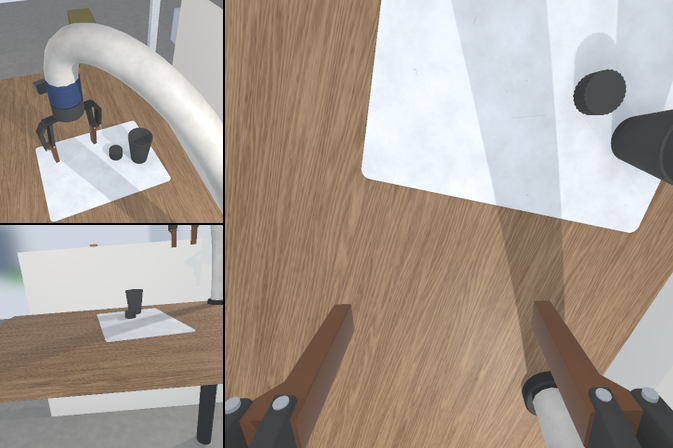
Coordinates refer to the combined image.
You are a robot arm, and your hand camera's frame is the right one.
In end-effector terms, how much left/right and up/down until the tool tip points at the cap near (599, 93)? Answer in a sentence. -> To face the cap near (599, 93) head-on, the hand should translate 18.1 cm right and 12.2 cm up.
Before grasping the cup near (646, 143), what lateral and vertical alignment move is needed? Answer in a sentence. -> Aligning the claw with the cup near (646, 143) in the gripper's frame takes 21.2 cm right and 7.0 cm up.
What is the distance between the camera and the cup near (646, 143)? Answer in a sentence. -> Judging by eye, the cup near (646, 143) is 30.3 cm from the camera.
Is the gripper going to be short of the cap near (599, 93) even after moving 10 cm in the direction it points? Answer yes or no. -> Yes.
